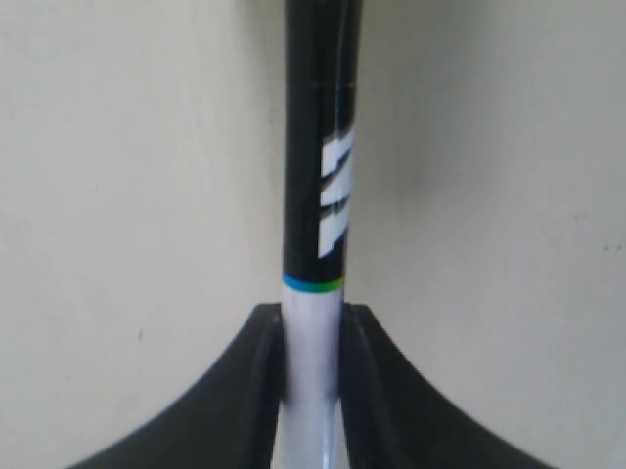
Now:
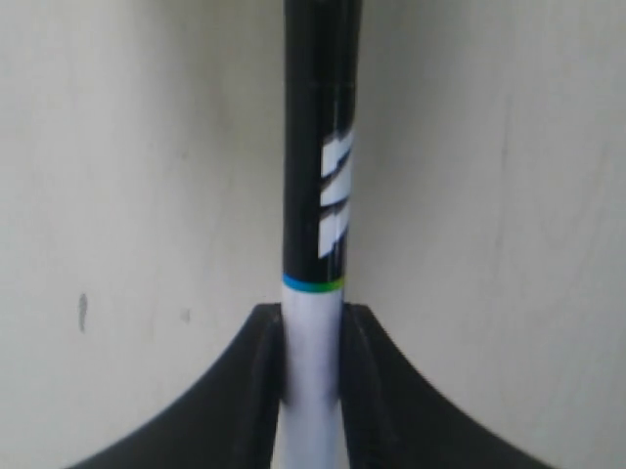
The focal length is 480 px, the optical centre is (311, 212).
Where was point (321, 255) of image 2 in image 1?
moved
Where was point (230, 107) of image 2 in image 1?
out of view
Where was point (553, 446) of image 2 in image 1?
out of view
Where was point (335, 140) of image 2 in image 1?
moved
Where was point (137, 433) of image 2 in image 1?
on the gripper
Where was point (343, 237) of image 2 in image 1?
moved
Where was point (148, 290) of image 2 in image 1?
out of view
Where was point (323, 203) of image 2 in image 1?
moved
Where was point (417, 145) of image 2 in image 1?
out of view
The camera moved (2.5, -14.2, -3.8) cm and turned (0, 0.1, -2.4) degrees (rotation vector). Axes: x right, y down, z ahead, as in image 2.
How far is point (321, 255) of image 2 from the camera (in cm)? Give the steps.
Same point in image 1: it moved, so can't triangulate
Estimated depth ≈ 9.3 cm
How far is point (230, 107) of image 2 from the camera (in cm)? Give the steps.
Same point in image 1: out of view, so can't triangulate
Estimated depth ≈ 12.9 cm
